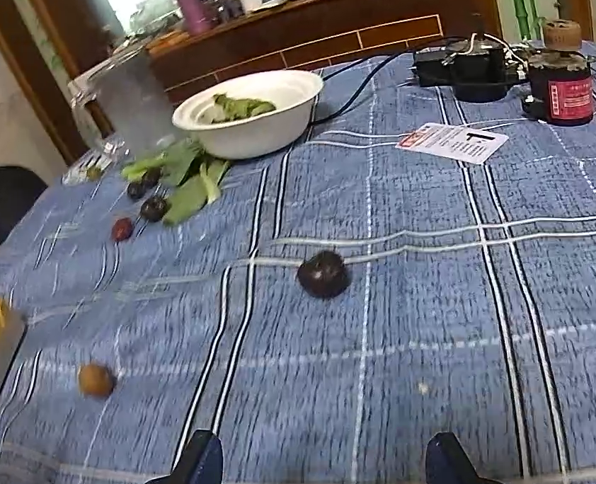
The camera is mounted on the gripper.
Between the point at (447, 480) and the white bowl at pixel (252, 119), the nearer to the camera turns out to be the point at (447, 480).
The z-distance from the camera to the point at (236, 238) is 0.312 metres.
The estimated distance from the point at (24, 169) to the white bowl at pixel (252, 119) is 1.331 metres.
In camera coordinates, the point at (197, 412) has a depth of 0.206 metres.
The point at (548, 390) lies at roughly 0.151 metres from the camera.
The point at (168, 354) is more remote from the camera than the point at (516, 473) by 0.119 metres.
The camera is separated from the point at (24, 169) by 1.310 metres.
